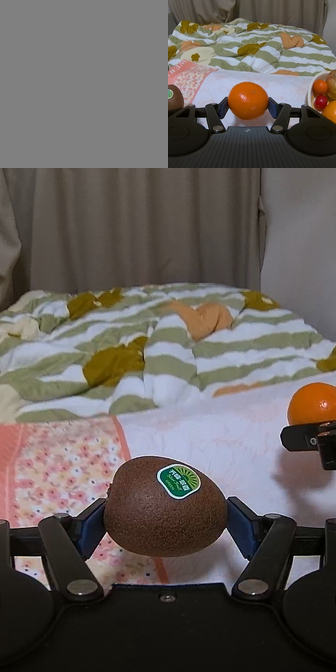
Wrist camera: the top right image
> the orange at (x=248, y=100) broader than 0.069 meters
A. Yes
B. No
B
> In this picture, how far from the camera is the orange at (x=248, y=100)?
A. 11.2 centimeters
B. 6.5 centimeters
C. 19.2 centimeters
A
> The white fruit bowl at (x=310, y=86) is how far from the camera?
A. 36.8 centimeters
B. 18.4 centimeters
B
